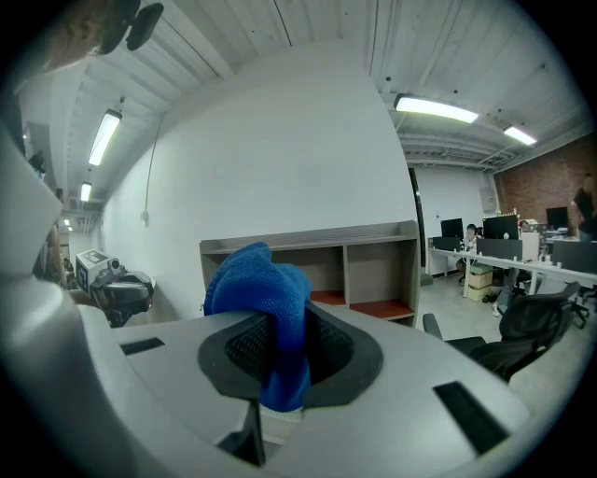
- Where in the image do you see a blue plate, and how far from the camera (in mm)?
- I can't answer that: there isn't a blue plate in the photo.
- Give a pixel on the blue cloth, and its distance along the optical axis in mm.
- (266,308), 89 mm
